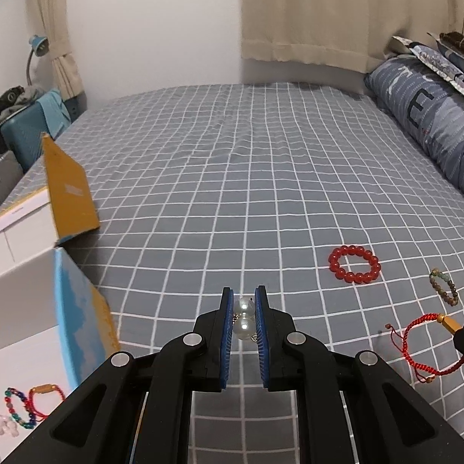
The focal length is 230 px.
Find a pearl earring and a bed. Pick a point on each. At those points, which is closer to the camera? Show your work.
Pearl earring: at (243, 317), depth ≈ 11.2 cm
Bed: at (245, 162), depth ≈ 51.0 cm
Depths: 11.2 < 51.0
Closer to the camera: pearl earring
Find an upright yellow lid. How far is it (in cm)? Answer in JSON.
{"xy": [68, 196], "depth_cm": 22.9}
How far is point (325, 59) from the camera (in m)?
0.672
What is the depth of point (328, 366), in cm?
6.2
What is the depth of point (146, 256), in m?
0.319
